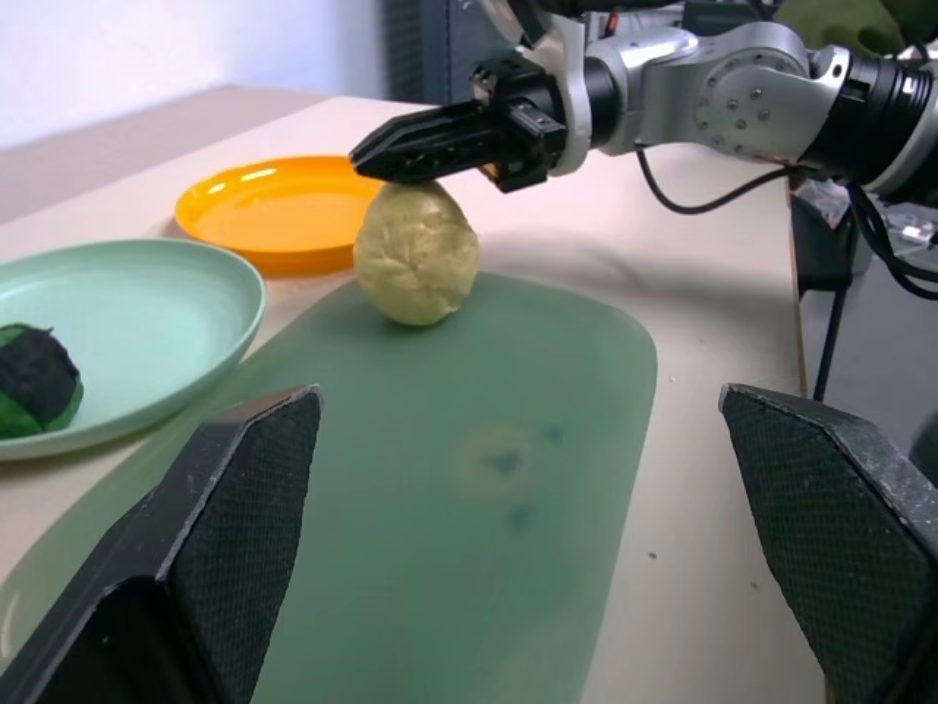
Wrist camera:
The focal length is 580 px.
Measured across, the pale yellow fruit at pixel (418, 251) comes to 7 cm.
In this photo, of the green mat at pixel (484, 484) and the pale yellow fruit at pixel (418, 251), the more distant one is the pale yellow fruit.
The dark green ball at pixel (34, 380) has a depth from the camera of 25 cm.
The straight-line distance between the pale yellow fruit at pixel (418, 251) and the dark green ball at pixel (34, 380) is 18 cm.
